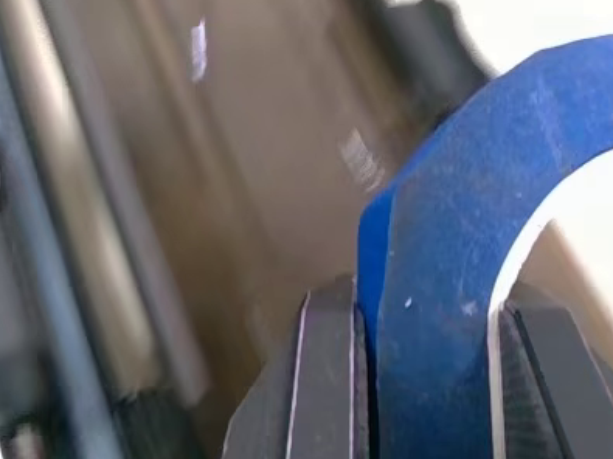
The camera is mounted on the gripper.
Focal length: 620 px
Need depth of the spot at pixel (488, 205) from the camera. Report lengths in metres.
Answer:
0.084 m
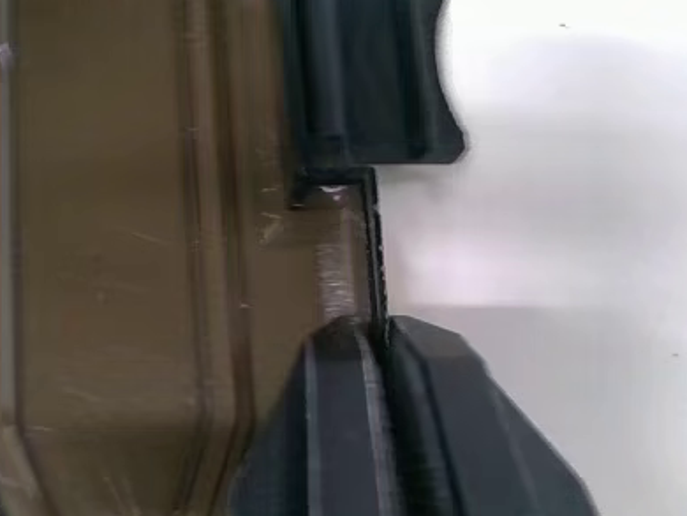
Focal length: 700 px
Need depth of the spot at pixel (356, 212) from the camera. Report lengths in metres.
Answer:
0.107 m
